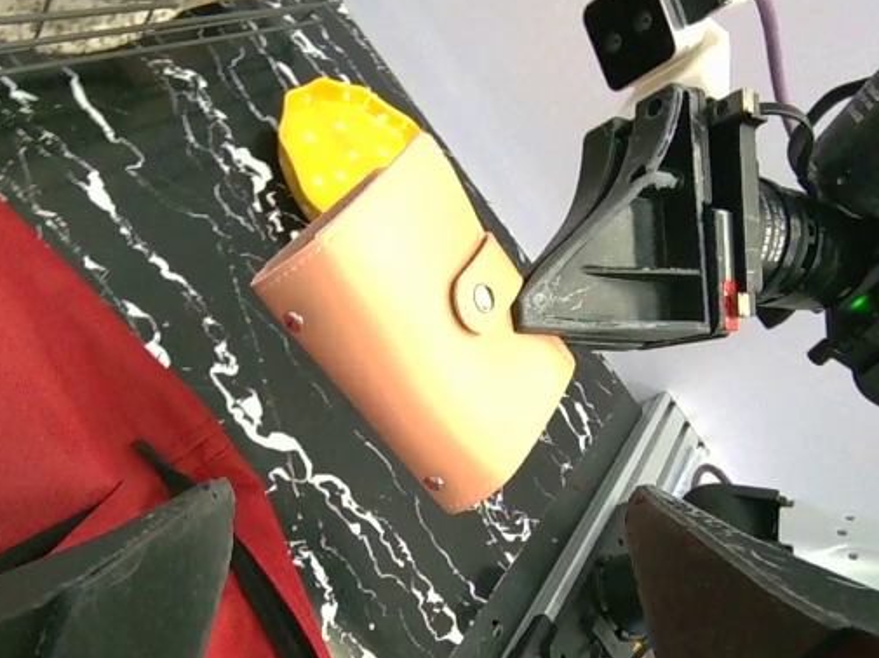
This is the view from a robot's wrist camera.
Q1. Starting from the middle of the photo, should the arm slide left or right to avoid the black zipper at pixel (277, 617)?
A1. right

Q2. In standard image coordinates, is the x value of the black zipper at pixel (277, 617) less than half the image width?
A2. yes

